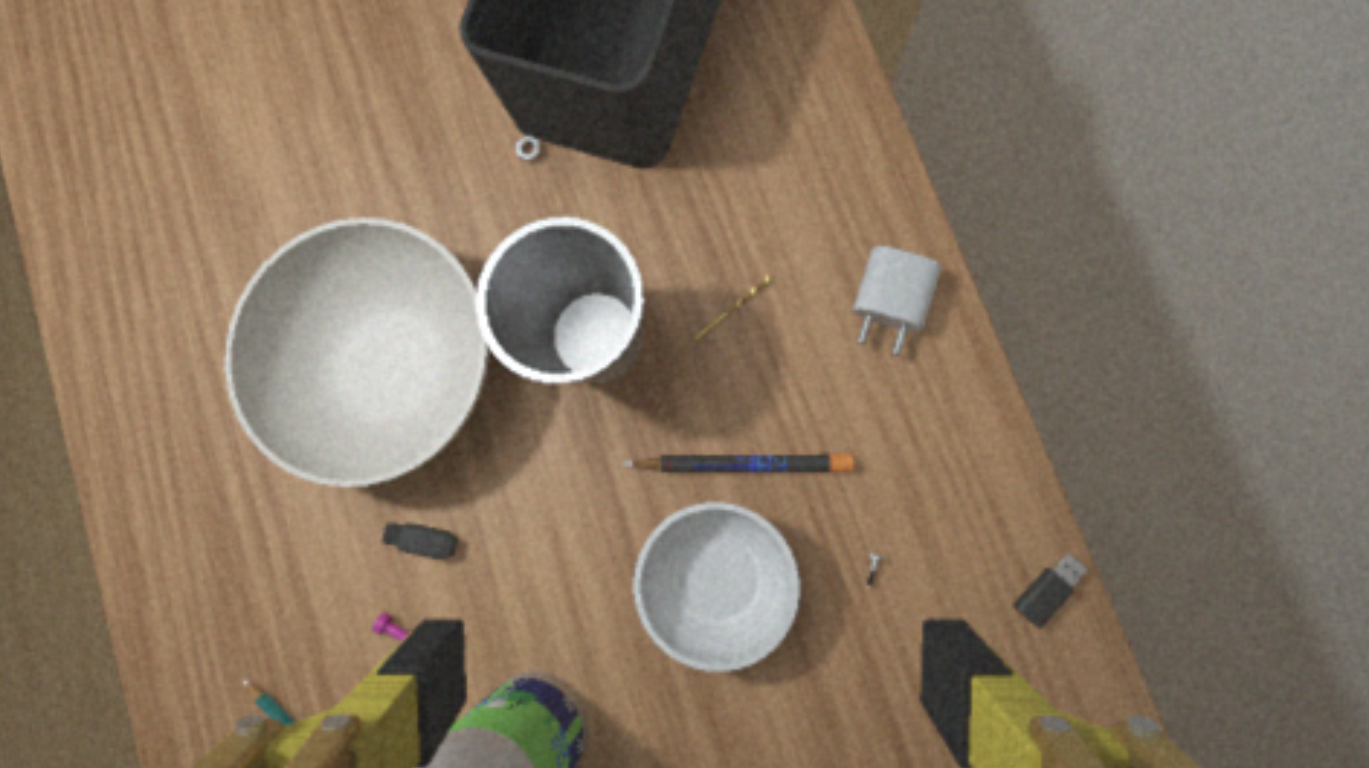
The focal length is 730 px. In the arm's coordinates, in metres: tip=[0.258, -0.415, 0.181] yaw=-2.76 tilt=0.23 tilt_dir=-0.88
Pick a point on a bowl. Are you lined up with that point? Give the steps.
Bowl: at (717, 586)
Spot straight below the gripper: (720, 563)
Error right in the image: about -0.002 m
Error up in the image: about -0.012 m
Image right, in the arm's axes = (cos(yaw), sin(yaw)) = (cos(-2.76), sin(-2.76)) = (-0.928, -0.372)
Image up, in the arm's axes = (-sin(yaw), cos(yaw)) = (0.372, -0.928)
Move = error right * image right + error up * image up = -0.002 * (-0.928, -0.372) + (-0.012) * (0.372, -0.928) = (-0.003, 0.012) m
Target = tip + move = (0.258, -0.415) + (-0.003, 0.012) = (0.255, -0.403) m
Length of the move = sqrt((-0.003)^2 + 0.012^2) = 0.012 m
Lined up (within 0.02 m)? 0.012 < 0.02, so yes
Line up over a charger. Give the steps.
Charger: at (894, 291)
Spot straight below the gripper: (720, 563)
Error right in the image: about 0.092 m
Error up in the image: about 0.142 m
Image right, in the arm's axes = (cos(yaw), sin(yaw)) = (cos(-2.76), sin(-2.76)) = (-0.928, -0.372)
Image up, in the arm's axes = (-sin(yaw), cos(yaw)) = (0.372, -0.928)
Move = error right * image right + error up * image up = 0.092 * (-0.928, -0.372) + 0.142 * (0.372, -0.928) = (-0.033, -0.166) m
Target = tip + move = (0.258, -0.415) + (-0.033, -0.166) = (0.225, -0.581) m
Length of the move = sqrt((-0.033)^2 + (-0.166)^2) = 0.169 m
Lined up before moving (within 0.02 m)? 0.169 >= 0.02, so no
